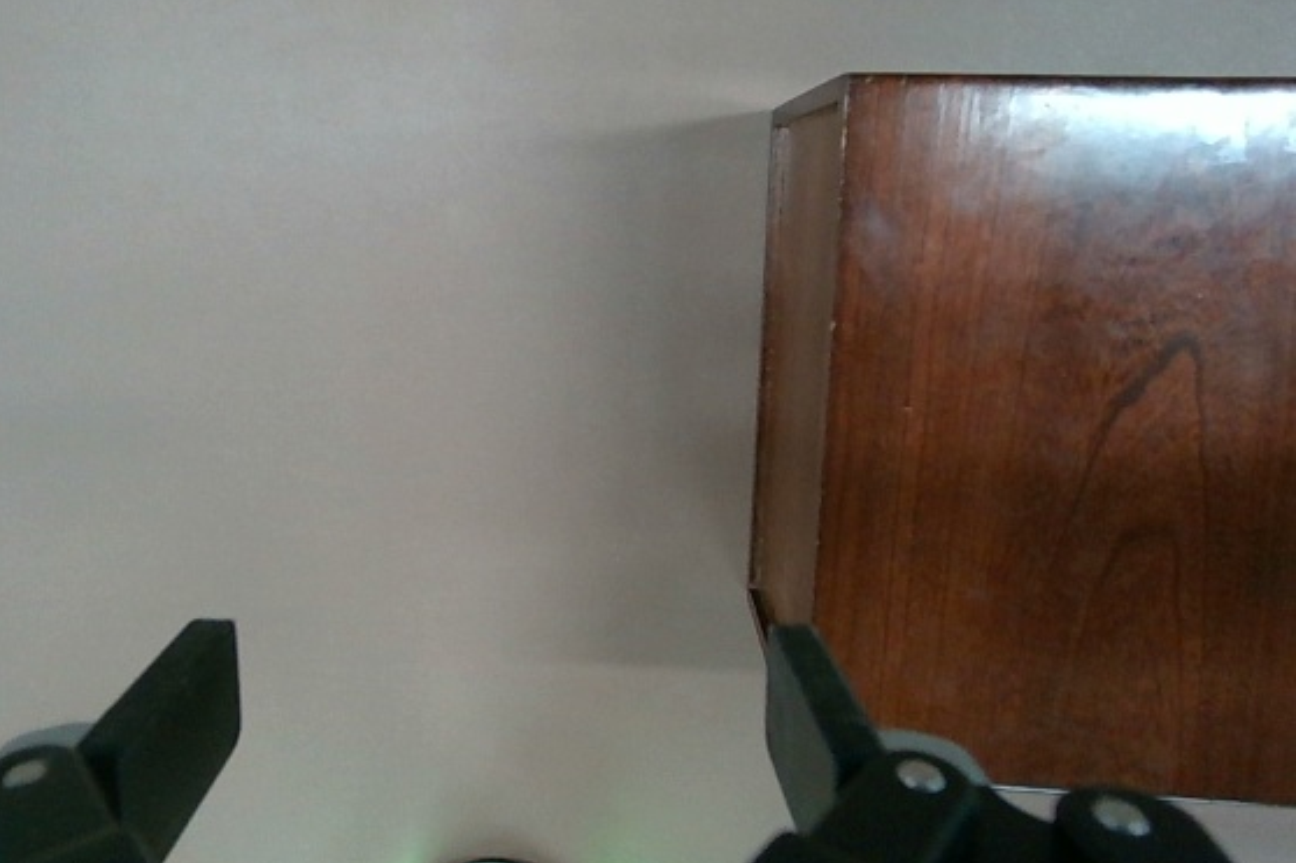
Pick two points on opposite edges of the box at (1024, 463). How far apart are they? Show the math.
Real size ≈ 33.8 cm
Opposite edges: (1020, 783), (1030, 81)
Apparent size = √((1030 - 1020)² + (783 - 81)²) = 702 px
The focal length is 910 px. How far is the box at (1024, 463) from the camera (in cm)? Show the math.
Depth = focal length × real size / apparent size = 910 × 33.8 / 702 = 43.8 cm
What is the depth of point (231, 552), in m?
0.691
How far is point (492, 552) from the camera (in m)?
0.673
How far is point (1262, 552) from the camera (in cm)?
41.5
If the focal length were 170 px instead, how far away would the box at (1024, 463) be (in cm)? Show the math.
Depth = focal length × real size / apparent size = 170 × 33.8 / 702 = 8.2 cm
